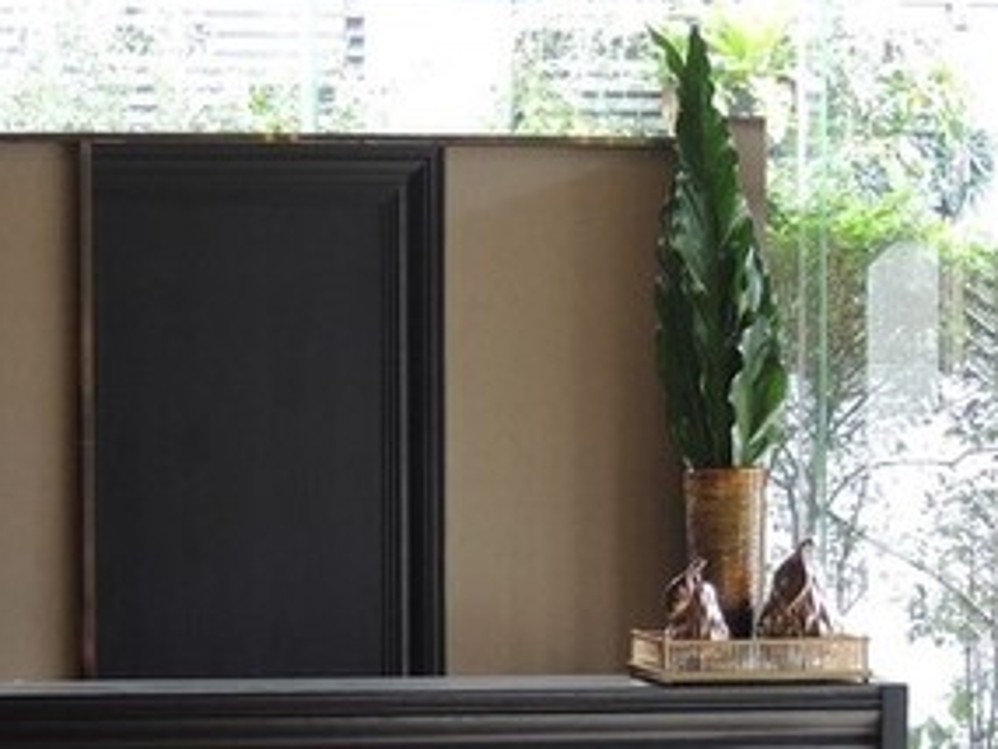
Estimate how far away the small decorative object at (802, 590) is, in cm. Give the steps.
Edge pixels: (803, 541), (803, 639)
Real size ≈ 17.8 cm
Size in pixels = 639 − 541 = 98 px
Focal length ≈ 2400 px
Depth = focal length × real size ÷ size in pixels = 2400 × 17.8 ÷ 98 = 435.9 cm
